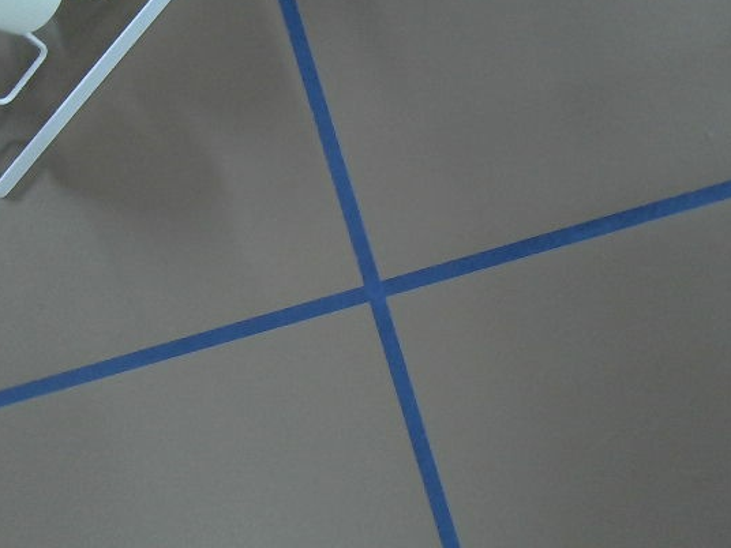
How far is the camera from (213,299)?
1.255 feet

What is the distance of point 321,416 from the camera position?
37.6cm

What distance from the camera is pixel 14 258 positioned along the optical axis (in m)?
0.398

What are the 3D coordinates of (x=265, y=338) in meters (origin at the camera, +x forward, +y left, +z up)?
(0.379, 0.059, -0.038)

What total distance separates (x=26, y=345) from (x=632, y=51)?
1.311 ft

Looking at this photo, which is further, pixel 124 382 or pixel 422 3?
pixel 124 382

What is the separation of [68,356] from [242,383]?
0.110m

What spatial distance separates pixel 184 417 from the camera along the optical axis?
0.386 m

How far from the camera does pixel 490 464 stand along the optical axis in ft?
1.194

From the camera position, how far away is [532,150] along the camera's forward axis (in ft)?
1.177

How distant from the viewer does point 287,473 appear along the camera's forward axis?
0.379 metres

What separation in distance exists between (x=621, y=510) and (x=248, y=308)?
0.243m

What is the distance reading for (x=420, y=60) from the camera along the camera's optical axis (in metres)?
0.366

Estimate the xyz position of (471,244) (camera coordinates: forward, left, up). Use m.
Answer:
(0.363, -0.061, 0.017)

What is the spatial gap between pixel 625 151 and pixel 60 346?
354 millimetres

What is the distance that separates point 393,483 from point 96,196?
0.248 m

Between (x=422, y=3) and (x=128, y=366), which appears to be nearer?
(x=422, y=3)

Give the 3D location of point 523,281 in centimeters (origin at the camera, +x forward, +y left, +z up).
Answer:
(36.0, -9.0, -0.4)

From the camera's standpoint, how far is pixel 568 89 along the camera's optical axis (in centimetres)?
35.6

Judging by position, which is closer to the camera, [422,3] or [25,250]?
[422,3]

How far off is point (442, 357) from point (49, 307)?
24.1 cm
